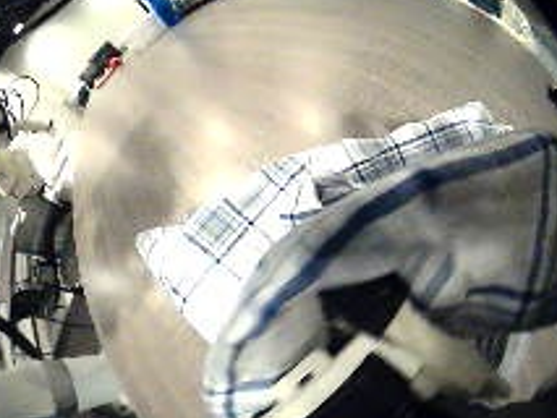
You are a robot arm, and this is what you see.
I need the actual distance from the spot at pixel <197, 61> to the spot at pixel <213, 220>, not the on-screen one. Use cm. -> 36.5
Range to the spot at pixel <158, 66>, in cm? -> 38.6
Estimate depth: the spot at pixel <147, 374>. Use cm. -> 13.4
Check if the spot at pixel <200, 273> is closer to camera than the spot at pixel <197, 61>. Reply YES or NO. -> YES
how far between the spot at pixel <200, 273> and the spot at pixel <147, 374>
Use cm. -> 15.6
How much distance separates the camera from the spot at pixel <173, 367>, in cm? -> 13.2
